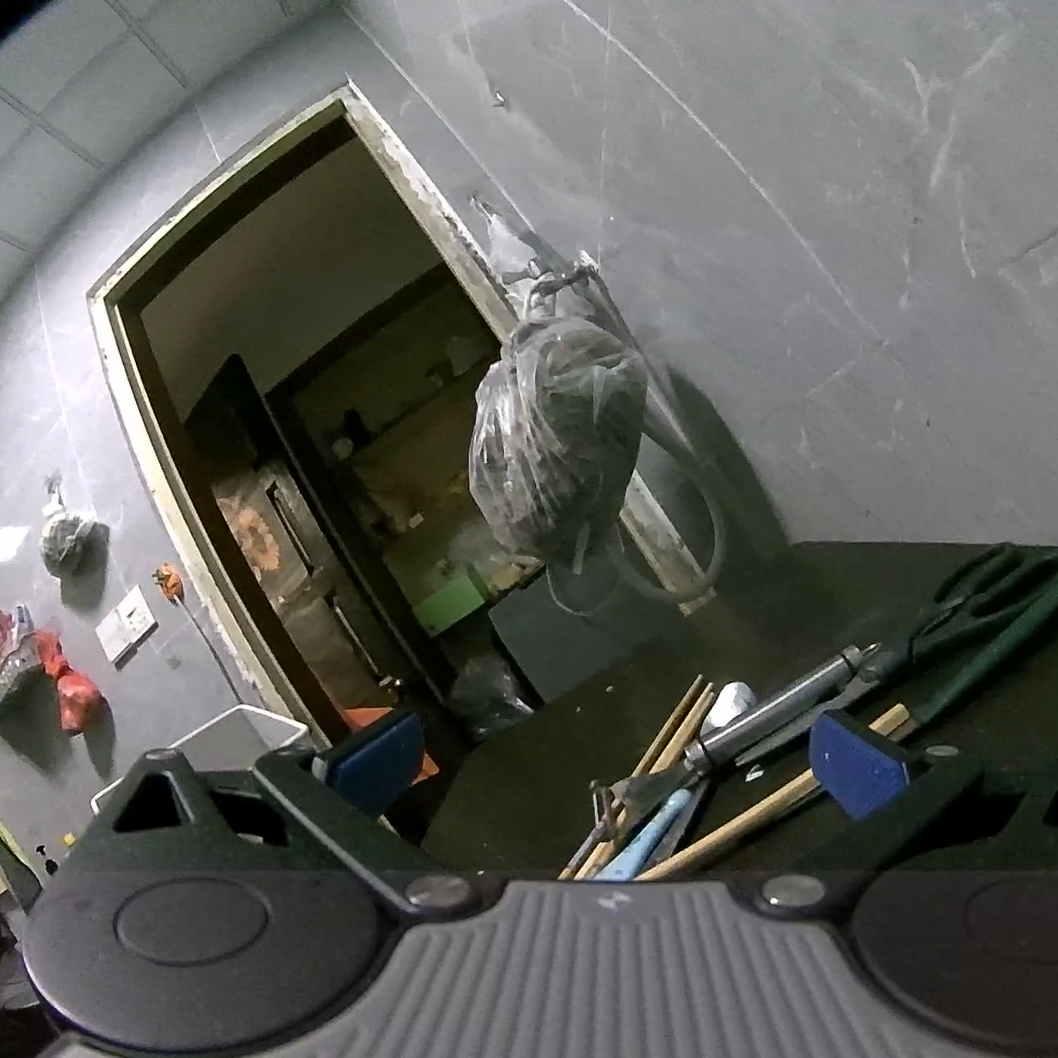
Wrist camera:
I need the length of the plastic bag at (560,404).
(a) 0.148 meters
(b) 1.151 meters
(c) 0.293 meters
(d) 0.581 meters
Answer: c
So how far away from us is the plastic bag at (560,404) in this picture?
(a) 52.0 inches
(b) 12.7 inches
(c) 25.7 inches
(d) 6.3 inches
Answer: c
